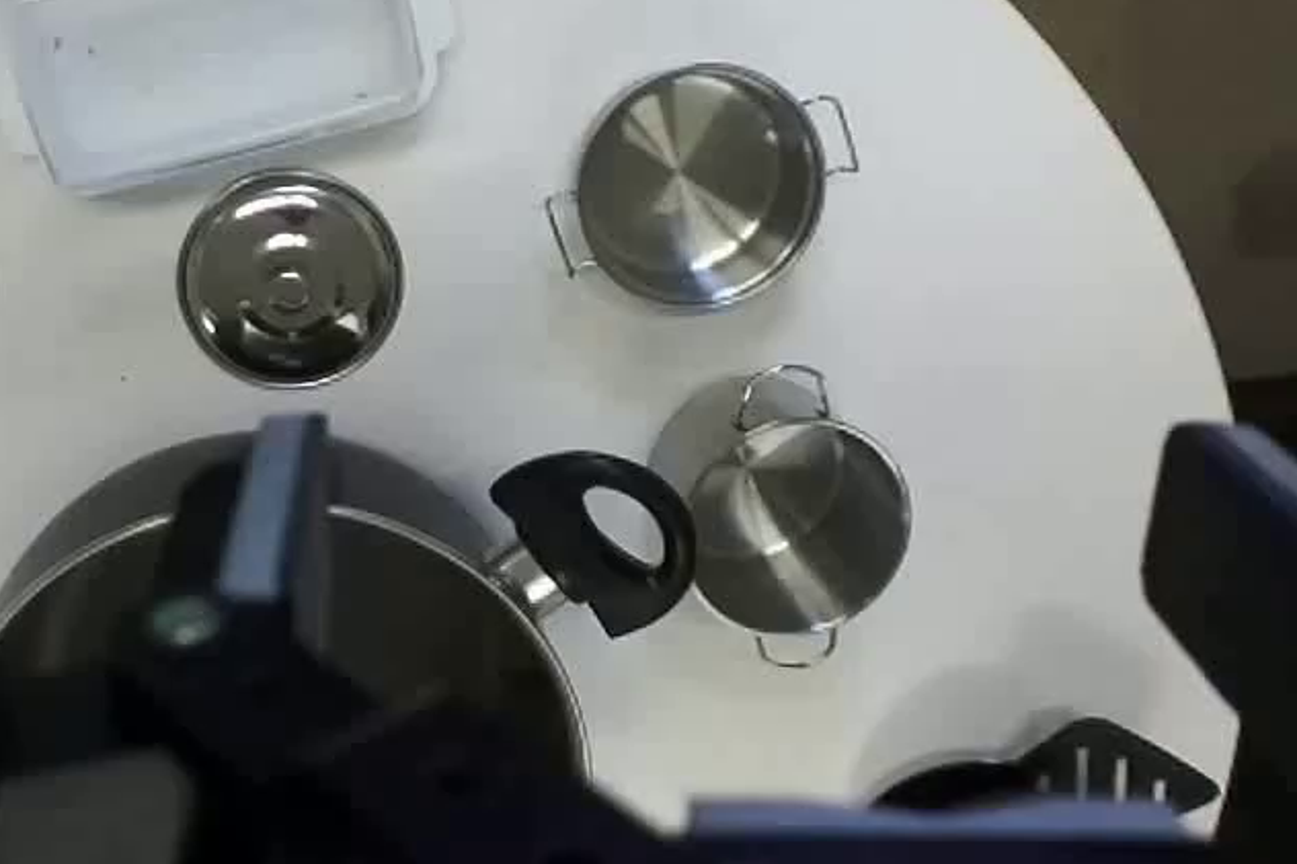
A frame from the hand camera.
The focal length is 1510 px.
Find the true width of the low silver pot @ [700, 185].
Options: 19.4 cm | 2.4 cm | 9.7 cm | 4.8 cm
9.7 cm
Let me check the distance from the taller silver pot @ [801, 528] to the low silver pot @ [700, 185].
Options: 8.7 cm | 14.8 cm
14.8 cm
Estimate the distance from the camera to the taller silver pot @ [801, 528].
Options: 26.5 cm | 62.0 cm | 40.5 cm
62.0 cm
